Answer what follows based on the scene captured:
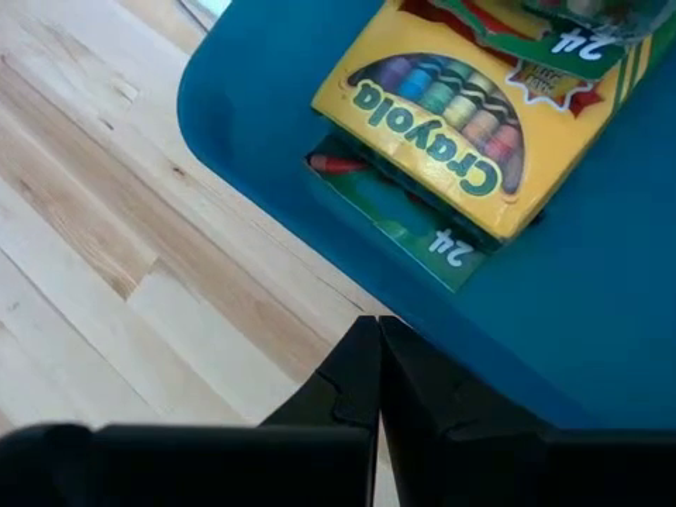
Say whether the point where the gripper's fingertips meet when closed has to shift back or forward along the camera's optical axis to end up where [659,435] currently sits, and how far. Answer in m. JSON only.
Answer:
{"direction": "back", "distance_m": 0.074}

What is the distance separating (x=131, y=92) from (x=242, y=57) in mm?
294

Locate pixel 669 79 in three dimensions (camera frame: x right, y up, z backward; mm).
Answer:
(103, 54, -142)

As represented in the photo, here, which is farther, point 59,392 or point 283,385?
point 59,392

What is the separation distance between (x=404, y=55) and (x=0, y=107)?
0.407 metres

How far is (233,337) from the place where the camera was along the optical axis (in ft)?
1.040

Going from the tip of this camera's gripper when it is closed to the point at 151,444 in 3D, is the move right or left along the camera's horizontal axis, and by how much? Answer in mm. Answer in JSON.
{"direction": "left", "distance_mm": 24}

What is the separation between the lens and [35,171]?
0.371 meters

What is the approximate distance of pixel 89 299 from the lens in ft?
1.140

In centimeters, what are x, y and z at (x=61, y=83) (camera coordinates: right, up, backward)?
(-22.9, 14.0, -37.3)

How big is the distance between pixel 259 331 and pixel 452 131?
0.224m

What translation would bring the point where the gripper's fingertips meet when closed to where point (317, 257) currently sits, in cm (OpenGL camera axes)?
(-2.3, 1.7, -19.9)

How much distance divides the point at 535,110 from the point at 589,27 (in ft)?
0.071

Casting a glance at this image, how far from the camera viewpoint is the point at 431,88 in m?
0.127

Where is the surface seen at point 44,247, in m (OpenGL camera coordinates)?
(-0.236, 0.005, -0.362)

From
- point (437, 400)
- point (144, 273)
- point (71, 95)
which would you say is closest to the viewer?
point (437, 400)

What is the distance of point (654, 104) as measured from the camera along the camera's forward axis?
14.3 cm

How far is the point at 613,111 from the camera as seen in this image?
117 millimetres

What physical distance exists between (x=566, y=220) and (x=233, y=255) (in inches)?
9.07

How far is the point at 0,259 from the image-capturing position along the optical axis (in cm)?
37.1

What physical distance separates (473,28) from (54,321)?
1.196ft

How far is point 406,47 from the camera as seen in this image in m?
0.130

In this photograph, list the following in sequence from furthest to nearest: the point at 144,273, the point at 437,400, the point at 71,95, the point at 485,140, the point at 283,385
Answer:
the point at 71,95 > the point at 144,273 > the point at 283,385 > the point at 485,140 > the point at 437,400

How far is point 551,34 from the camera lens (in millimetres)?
117

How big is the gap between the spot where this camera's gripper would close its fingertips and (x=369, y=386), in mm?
40

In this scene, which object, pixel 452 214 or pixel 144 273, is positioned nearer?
pixel 452 214

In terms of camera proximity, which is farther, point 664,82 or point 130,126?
point 130,126
